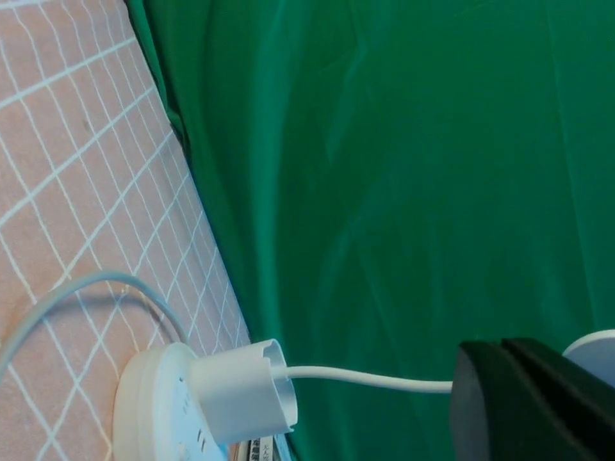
**Along the viewing direction, how far away is pixel x=482, y=255? I need it in inches. Digits only.**
26.3

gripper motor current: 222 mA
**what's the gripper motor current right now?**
222 mA

**Work out whether the spot at x=150, y=410 or pixel x=558, y=369 is the more distant one.**
spot at x=150, y=410

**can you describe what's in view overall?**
a big green cloth fills most of the view, next to a pinkish surface with a grid of white lines. near the bottom there's a rounded white object with a white cylinder sticking out of it and pale cords running off it. a dark blurry shape, probably part of the gripper, pokes in at the lower right.

**how far between pixel x=558, y=369 and the spot at x=150, y=410
I need it in inches. Digits only.**
11.2

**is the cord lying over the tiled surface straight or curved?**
curved

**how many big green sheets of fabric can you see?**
just one

